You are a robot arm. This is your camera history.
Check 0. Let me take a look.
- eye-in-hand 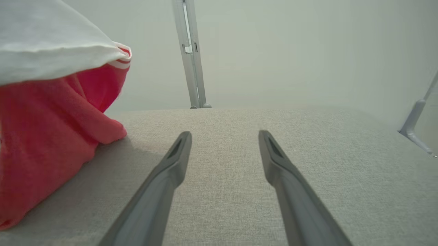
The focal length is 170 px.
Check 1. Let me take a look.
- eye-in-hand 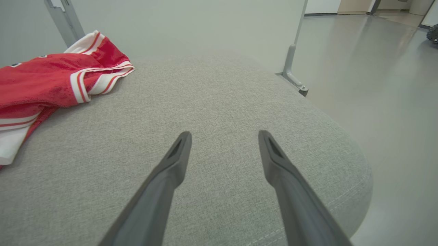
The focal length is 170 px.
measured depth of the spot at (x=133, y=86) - 0.31m
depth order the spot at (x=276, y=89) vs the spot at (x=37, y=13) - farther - the spot at (x=37, y=13)
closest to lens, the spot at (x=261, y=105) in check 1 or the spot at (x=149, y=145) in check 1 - the spot at (x=149, y=145) in check 1
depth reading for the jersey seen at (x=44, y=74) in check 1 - 0.23m
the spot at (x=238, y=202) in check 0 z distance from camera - 0.21m
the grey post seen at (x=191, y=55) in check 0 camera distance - 0.62m
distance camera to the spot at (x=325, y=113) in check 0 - 0.38m
